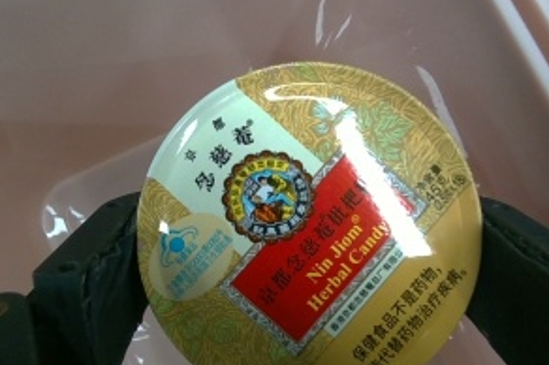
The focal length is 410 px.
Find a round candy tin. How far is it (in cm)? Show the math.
Pixel: (311, 213)
Endpoints: (140, 235), (480, 235)
Span in pixels = 480 - 140 = 340 px
Physical span ≈ 6.5 cm
Distance from the camera = focal length · physical span / span in pixels = 410 · 6.5 / 340 = 7.8 cm
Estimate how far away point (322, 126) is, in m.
0.077
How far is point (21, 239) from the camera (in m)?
0.186
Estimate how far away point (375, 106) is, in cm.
7.7
